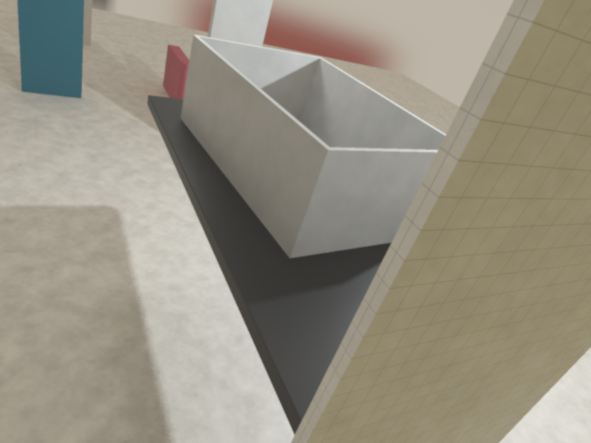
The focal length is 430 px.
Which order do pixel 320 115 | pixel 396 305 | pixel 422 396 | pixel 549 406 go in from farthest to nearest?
pixel 549 406, pixel 320 115, pixel 422 396, pixel 396 305

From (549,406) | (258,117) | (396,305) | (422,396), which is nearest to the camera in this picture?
(396,305)

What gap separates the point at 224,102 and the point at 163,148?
1617 millimetres

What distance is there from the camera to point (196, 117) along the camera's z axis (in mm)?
1079

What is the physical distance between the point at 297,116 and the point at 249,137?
0.523 m

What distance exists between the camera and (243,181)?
35.55 inches

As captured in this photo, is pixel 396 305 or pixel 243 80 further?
pixel 243 80

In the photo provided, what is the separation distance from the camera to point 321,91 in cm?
127.6

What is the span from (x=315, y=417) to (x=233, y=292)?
0.901 ft

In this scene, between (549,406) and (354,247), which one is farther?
(549,406)

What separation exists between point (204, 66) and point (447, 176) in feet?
2.783

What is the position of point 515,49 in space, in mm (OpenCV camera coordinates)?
(134, -105, 262)

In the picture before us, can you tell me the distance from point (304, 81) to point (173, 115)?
40.2cm

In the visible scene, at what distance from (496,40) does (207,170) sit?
0.768m

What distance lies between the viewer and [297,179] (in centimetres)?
74.3

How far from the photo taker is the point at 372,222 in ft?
2.796

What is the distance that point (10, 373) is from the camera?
114.1 centimetres

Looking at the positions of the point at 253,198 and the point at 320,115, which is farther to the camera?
the point at 320,115

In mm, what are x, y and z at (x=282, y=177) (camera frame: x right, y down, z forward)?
(-24, -80, 780)

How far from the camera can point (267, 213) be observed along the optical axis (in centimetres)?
83.3

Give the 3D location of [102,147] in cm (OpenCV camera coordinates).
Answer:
(-101.7, -39.1, 225.7)

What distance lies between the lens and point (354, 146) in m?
1.179

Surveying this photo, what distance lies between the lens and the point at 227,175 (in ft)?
3.160
